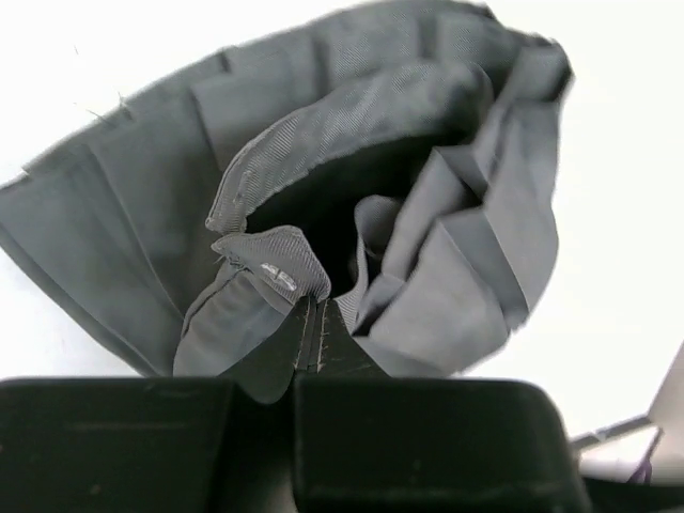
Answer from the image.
1. Of the two, point (152,288) and point (156,19), which is closest to the camera?
It looks like point (156,19) is nearer.
2. Depth estimate for point (112,339), please. (in centimetres)
The depth is 24.1 cm.
3. is point (236,402) more distant from the lens than point (63,264)
Answer yes or no.
No
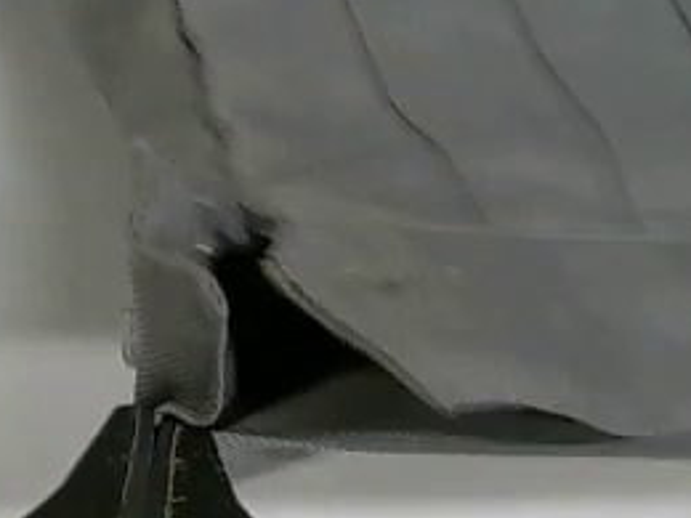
4. Of the two, point (471,35) and point (203,35), which is closest to the camera?
It looks like point (203,35) is nearer.
5. Depth estimate for point (352,49), please. (in centimetres)
The depth is 24.6 cm.
6. is point (259,81) more distant from the lens than point (14,344)
Answer yes or no.
No
